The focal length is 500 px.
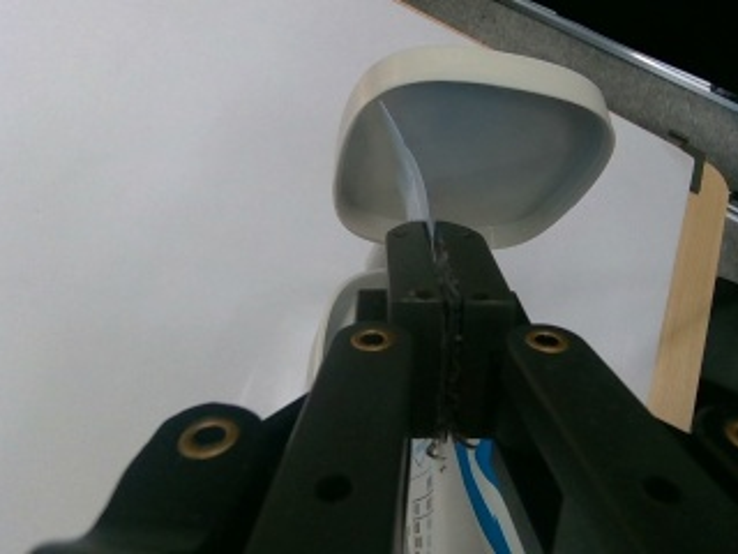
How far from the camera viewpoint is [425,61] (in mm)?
114

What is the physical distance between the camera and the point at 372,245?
0.28 meters

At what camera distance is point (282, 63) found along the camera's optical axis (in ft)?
1.11

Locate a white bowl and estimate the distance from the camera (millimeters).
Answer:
[473,144], 139 millimeters

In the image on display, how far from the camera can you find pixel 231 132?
31.0 cm

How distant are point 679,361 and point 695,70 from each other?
130.9 centimetres

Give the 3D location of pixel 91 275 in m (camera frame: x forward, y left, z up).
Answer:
(0.262, 0.141, 0.001)

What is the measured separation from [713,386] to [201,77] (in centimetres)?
40.5

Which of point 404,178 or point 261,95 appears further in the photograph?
point 261,95

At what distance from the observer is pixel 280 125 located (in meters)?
0.32

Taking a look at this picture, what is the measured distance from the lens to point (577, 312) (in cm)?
30.2

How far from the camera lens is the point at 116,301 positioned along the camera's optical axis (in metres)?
0.26

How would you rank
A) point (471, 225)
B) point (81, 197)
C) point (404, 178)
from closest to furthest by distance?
point (404, 178) → point (471, 225) → point (81, 197)

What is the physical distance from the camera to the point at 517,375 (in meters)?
0.07

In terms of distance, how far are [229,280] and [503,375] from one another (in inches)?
8.56

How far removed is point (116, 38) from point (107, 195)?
0.12 m

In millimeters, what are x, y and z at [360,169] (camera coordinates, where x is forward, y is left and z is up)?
(147, 2, 31)

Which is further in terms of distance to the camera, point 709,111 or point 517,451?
point 709,111
